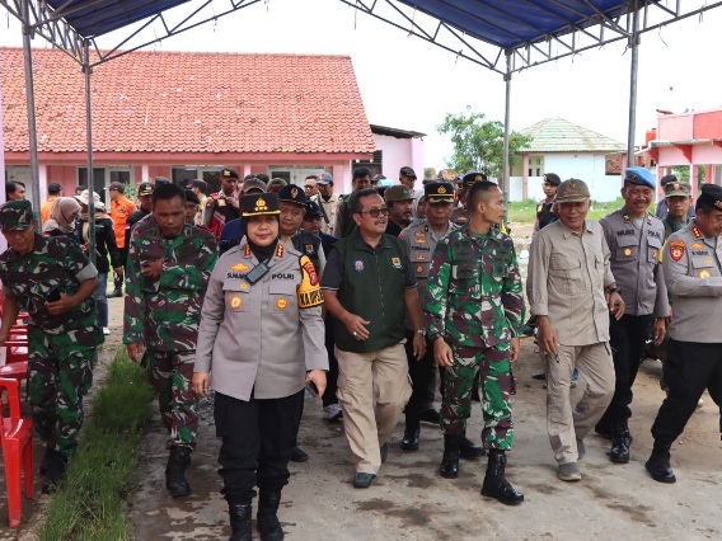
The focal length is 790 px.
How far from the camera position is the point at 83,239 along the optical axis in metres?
9.92

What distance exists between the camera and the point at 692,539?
4.08 m

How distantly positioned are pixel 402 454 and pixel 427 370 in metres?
0.71

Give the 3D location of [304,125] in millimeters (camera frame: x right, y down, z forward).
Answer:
(-1676, -4316, 23506)

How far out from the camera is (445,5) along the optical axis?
381 inches

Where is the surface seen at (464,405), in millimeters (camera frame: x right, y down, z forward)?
(649, 847, 4942)

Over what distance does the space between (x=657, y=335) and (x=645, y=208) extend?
0.89 meters

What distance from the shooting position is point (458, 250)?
4.77 meters

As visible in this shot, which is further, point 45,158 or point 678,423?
point 45,158

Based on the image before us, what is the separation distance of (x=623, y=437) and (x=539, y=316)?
1.14 meters

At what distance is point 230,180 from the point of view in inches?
321

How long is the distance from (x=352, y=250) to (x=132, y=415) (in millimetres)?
2461

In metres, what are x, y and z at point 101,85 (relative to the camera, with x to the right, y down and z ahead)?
(-8.02, -5.71, 24.58)

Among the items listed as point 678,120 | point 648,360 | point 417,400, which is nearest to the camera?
point 417,400

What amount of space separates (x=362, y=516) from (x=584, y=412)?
1684 mm

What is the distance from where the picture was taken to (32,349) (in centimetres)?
482

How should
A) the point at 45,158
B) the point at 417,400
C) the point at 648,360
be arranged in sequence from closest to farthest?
1. the point at 417,400
2. the point at 648,360
3. the point at 45,158

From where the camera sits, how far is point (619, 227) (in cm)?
552

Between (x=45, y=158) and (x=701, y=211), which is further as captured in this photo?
(x=45, y=158)

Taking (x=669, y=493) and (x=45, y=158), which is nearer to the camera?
(x=669, y=493)

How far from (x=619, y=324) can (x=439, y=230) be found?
4.73 ft

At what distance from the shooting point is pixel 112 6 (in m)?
9.15

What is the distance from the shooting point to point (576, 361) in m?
5.11
